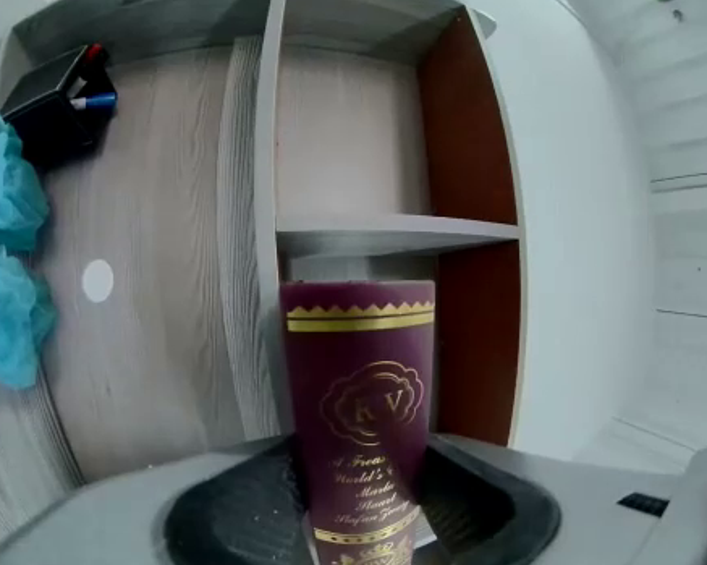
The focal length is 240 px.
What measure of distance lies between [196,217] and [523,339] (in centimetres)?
35.7

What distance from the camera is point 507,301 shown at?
21.0cm

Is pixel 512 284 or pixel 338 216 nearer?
pixel 338 216

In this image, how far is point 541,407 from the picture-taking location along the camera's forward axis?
16.16 inches

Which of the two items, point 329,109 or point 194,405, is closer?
point 194,405

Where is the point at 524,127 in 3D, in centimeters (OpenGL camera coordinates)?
(33.9, 32.8, -39.8)

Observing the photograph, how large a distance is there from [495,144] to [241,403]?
376mm

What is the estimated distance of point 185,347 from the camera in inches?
9.30

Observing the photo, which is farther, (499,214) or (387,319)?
(499,214)

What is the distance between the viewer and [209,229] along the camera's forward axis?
0.813 ft

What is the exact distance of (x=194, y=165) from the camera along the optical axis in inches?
9.55

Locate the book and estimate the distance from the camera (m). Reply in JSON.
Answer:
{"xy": [359, 376], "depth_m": 0.064}

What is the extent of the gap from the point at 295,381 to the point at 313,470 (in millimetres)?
34

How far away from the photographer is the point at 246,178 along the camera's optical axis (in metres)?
0.245

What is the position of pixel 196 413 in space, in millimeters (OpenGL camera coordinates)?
(-186, -147, -233)

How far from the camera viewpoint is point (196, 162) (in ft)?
0.797

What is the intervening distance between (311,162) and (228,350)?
0.761 feet

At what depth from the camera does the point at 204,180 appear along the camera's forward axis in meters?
0.246
